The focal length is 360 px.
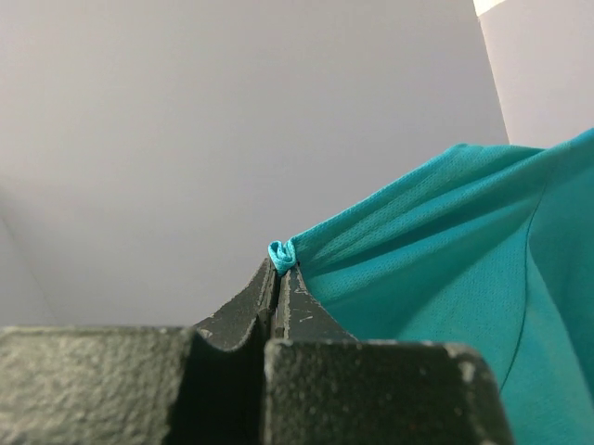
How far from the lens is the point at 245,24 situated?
74.9 cm

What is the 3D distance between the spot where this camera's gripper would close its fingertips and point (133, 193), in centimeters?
69.0

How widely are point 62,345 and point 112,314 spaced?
2.807ft

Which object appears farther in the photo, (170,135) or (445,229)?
(170,135)

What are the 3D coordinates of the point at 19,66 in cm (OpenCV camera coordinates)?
(-52.2, -29.9, 67.8)

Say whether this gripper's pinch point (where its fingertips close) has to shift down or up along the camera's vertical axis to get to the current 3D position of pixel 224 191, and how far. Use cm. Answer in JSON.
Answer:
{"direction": "up", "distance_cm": 9.0}

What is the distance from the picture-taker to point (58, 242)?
745 mm

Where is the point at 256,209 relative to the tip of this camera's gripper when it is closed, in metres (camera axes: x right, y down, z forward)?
(-0.081, -0.051, 0.666)

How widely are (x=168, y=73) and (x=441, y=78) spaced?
0.653 m

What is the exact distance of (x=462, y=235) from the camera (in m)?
0.185

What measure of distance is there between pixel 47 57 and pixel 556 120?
112.4cm

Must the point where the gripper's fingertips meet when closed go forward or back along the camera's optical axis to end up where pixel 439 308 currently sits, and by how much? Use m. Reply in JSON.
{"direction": "forward", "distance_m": 0.051}

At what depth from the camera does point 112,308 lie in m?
0.778

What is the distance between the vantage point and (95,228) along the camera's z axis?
75.0cm

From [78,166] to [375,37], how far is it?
27.83 inches

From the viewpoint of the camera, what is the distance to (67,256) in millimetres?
752

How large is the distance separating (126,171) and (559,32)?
0.994 metres

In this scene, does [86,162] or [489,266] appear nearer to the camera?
[489,266]

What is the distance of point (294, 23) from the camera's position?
77.6 cm

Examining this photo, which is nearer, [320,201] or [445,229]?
[445,229]

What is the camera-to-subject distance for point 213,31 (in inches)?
28.97

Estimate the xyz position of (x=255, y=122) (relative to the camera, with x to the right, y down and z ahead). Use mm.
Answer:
(-86, -220, 783)

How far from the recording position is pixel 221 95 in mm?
756

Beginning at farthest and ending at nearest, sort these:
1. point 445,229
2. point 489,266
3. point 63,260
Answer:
point 63,260 > point 489,266 > point 445,229

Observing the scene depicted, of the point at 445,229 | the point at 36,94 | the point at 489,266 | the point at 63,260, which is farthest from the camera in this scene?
the point at 63,260

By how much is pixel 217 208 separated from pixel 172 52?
32.7cm

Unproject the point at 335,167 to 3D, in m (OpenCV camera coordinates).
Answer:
(0.094, -0.135, 0.855)
